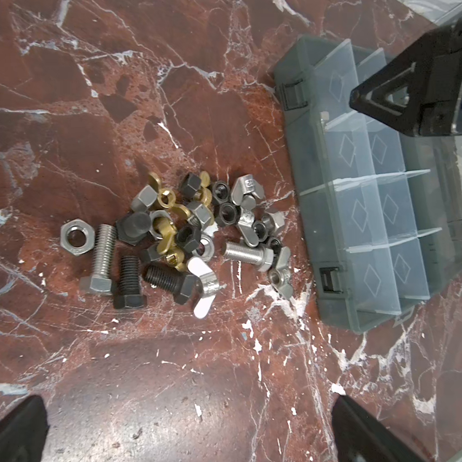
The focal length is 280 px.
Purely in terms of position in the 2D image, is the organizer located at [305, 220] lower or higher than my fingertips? higher
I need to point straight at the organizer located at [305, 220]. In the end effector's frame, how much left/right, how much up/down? right by 134 millimeters; down by 29 millimeters
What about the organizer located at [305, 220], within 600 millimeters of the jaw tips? yes
